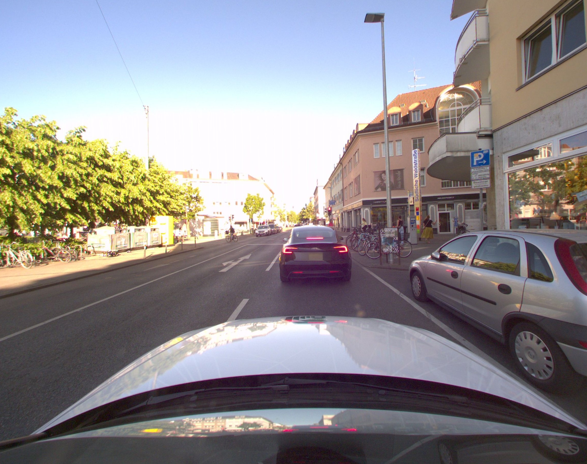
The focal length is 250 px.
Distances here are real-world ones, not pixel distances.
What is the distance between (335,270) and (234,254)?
27.2 feet

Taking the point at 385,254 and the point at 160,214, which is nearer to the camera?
the point at 385,254

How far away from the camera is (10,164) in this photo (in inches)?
409

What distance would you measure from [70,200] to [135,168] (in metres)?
5.17

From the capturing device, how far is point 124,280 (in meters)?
7.99

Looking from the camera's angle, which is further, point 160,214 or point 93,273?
point 160,214

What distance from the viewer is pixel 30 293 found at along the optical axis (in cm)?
702

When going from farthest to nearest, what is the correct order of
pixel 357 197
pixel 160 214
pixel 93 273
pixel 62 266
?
pixel 357 197, pixel 160 214, pixel 62 266, pixel 93 273

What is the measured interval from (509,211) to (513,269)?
7.08 m

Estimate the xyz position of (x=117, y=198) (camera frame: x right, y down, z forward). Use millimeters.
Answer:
(-11112, -2142, 16109)

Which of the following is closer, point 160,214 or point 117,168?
point 117,168

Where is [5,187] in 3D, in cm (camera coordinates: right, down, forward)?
(-1206, -186, 1082)

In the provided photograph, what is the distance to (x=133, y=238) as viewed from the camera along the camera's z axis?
53.5 ft

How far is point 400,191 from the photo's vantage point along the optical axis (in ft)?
83.3

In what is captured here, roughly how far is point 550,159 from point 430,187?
1947 centimetres

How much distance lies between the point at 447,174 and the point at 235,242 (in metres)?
18.6

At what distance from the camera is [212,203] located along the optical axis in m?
80.4

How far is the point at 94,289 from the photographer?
6.82 meters

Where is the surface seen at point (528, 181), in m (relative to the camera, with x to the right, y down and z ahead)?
(7.80, -1.64, 7.88)

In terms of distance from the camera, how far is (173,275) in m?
8.28

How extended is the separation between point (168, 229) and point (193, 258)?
8835mm

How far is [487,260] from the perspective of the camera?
2988mm

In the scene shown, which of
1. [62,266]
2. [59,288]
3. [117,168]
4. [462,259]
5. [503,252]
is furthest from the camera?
[117,168]
